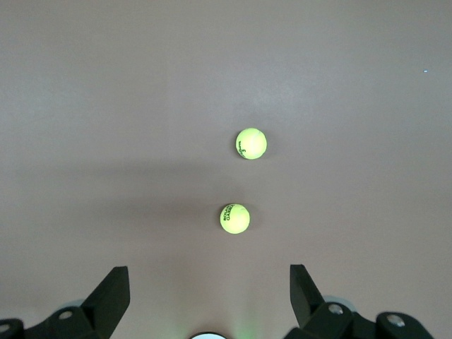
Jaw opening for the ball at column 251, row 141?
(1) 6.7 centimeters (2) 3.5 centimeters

1

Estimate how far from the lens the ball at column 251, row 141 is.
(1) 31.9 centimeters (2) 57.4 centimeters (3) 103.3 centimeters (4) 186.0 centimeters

2

